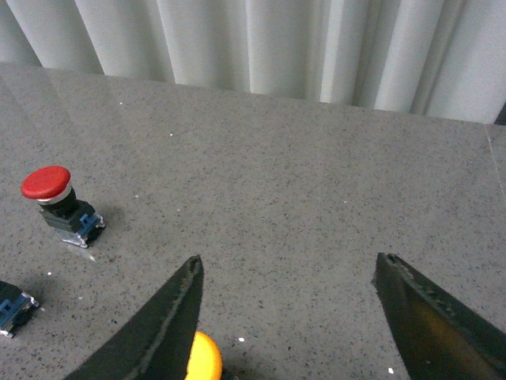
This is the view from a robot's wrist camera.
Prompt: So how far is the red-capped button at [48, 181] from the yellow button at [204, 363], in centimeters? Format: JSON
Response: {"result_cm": 20.6}

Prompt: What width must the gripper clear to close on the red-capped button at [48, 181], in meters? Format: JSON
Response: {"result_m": 0.036}

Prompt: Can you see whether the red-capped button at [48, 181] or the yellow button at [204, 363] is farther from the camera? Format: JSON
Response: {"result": "red-capped button"}

